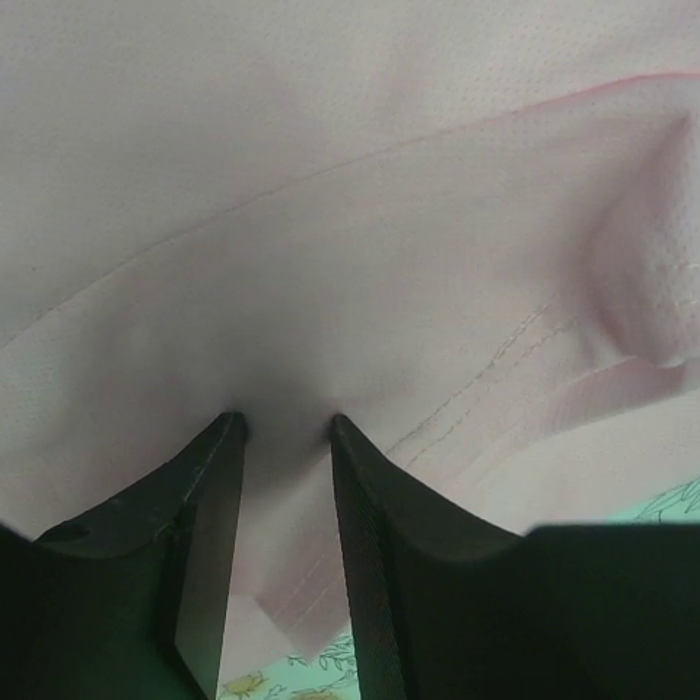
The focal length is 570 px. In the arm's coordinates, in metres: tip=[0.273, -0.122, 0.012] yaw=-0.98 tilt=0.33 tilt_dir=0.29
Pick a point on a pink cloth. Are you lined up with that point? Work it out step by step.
Pink cloth: at (465, 225)
Where the gripper would land: (281, 416)
Error right in the picture ≈ 0.042 m
Error up in the picture ≈ 0.051 m
Picture right, in the arm's axes = (cos(yaw), sin(yaw)) = (cos(-0.98), sin(-0.98)) = (0.557, -0.830)
Picture up, in the arm's axes = (-sin(yaw), cos(yaw)) = (0.830, 0.557)
Move = error right × picture right + error up × picture up = 0.042 × (0.557, -0.830) + 0.051 × (0.830, 0.557) = (0.066, -0.006) m
Goal = tip + move = (0.273, -0.122) + (0.066, -0.006) = (0.339, -0.128) m
Length of the move = √(0.066² + (-0.006)²) = 0.066 m
Lined up (within 0.02 m)? 0.066 ≥ 0.02, so no
